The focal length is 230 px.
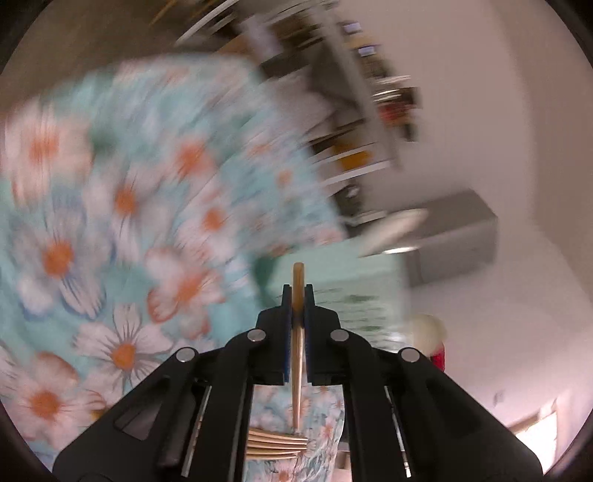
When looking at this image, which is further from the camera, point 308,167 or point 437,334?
point 308,167

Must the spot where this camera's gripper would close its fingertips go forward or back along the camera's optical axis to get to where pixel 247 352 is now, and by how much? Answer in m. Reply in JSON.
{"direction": "back", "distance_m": 0.063}

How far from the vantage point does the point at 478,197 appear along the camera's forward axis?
178.1cm

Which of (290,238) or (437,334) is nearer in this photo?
(437,334)

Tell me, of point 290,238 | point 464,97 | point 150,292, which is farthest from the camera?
point 464,97

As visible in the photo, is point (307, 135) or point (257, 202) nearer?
point (257, 202)

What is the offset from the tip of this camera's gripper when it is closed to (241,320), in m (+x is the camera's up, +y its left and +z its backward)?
(-0.042, 0.051, -0.062)

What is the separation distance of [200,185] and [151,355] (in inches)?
5.41

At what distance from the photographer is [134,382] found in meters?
0.091

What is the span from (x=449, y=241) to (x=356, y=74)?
1.653 metres

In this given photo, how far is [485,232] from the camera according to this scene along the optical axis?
156.5 cm

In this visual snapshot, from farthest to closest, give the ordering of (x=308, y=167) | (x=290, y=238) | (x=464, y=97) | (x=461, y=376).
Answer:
(x=464, y=97) > (x=461, y=376) > (x=308, y=167) > (x=290, y=238)

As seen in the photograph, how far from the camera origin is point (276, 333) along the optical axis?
3.14 inches

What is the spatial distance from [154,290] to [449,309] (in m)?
2.364

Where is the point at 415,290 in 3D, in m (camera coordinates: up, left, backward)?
(-0.585, -1.253, -2.149)

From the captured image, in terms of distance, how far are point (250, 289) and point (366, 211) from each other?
7.637 feet

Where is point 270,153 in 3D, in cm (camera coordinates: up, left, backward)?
(11.4, 3.8, -30.1)

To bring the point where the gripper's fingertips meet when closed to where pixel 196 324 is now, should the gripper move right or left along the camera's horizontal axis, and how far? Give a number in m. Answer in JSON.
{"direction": "left", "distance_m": 0.077}

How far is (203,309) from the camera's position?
0.161 meters

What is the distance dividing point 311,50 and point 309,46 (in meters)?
0.041

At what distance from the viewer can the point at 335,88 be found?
5.326ft

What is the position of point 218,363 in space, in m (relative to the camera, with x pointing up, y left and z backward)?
(-0.041, 0.025, -0.061)

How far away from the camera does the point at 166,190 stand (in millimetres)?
144

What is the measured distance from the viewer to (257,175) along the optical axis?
10.37 inches

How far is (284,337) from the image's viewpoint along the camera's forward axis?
0.255ft

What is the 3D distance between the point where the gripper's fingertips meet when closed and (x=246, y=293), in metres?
0.093

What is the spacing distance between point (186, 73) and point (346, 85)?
1840 mm
